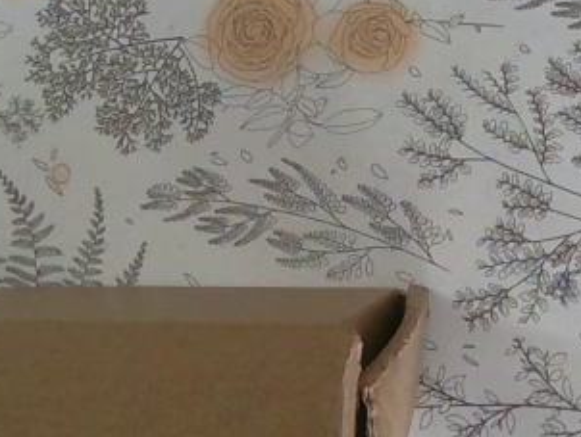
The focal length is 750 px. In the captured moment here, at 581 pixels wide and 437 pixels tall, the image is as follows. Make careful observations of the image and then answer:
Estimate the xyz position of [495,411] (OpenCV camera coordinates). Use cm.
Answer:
(6.6, 6.2, 23.9)

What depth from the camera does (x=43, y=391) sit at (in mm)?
113

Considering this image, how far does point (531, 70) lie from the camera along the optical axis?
0.823 feet

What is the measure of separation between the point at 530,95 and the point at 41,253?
7.25 inches

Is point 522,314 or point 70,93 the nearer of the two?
point 522,314

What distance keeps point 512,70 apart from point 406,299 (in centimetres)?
8.7

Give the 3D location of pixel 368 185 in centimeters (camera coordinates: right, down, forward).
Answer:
(2.7, -1.1, 25.8)

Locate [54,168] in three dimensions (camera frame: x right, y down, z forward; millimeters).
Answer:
(-88, -19, 286)

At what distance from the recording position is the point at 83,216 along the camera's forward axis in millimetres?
280

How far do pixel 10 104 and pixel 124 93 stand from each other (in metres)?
0.05

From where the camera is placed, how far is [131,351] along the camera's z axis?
0.392 ft

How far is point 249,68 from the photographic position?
0.27 meters

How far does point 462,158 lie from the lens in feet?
0.83

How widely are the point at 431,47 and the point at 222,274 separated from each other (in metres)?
0.11

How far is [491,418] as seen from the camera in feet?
0.78

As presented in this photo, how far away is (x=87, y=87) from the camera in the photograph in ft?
0.94

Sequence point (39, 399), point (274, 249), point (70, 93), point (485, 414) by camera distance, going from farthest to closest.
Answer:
point (70, 93) > point (274, 249) > point (485, 414) > point (39, 399)

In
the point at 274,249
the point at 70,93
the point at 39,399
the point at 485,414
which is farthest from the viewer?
the point at 70,93

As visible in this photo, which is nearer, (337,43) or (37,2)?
(337,43)

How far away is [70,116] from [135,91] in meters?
0.03

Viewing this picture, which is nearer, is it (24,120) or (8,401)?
(8,401)

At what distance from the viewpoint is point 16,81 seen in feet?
0.96

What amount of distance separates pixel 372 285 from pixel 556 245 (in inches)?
2.43
